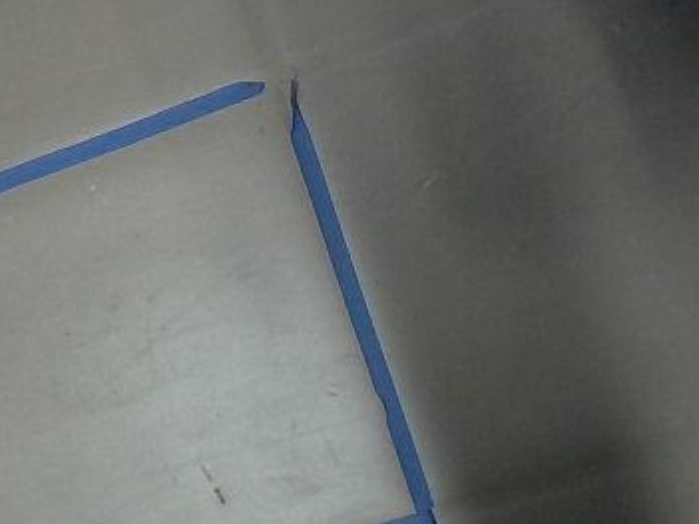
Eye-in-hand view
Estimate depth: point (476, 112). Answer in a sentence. The distance from the camera to point (476, 112) is 451 millimetres.
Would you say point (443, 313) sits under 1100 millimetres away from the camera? yes
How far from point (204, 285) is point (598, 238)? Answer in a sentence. Going straight from point (598, 238) to point (204, 285) covers 194 millimetres.
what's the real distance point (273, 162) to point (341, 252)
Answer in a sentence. In the real scene, point (273, 162) and point (341, 252) are separated by 55 millimetres, point to point.
